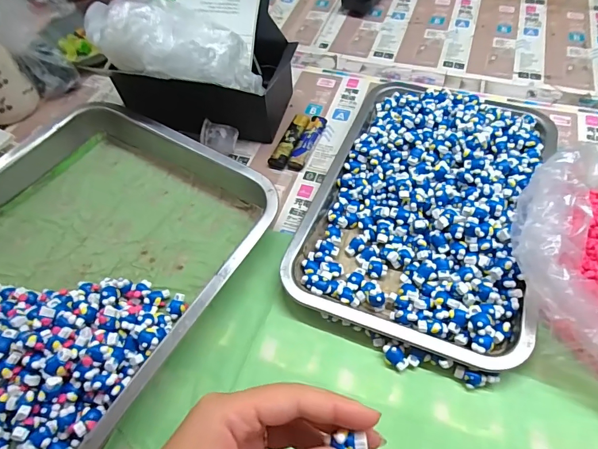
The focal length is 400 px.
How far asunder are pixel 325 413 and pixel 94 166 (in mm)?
381

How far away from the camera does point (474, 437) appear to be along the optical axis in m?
0.285

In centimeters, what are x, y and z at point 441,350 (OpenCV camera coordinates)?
(11.1, 9.8, 30.8)

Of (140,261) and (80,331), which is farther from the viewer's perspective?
(140,261)

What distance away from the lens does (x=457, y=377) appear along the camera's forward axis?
0.303 meters

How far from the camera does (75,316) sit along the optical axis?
1.069 ft

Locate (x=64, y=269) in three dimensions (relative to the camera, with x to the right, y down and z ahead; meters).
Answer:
(-0.220, 0.043, 0.387)

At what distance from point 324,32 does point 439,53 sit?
6.82 inches

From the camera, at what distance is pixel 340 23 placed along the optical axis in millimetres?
613

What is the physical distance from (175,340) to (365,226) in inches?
7.64

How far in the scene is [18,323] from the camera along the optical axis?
318 mm

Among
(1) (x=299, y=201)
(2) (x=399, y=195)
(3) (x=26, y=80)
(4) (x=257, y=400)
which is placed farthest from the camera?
(3) (x=26, y=80)

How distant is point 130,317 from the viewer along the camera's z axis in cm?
32.9

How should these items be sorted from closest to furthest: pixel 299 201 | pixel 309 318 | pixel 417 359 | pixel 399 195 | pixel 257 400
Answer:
pixel 257 400 → pixel 417 359 → pixel 309 318 → pixel 399 195 → pixel 299 201

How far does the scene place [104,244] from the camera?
0.404 meters

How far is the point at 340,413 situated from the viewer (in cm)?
19.9

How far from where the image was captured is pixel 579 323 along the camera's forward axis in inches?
10.79

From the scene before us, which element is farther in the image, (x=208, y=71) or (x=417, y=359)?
(x=208, y=71)

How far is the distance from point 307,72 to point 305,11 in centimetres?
15.9

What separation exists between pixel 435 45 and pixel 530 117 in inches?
7.73

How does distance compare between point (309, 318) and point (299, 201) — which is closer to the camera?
point (309, 318)

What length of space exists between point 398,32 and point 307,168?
0.967 ft

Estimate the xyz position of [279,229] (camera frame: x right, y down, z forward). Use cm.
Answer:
(-1.9, 0.6, 40.3)
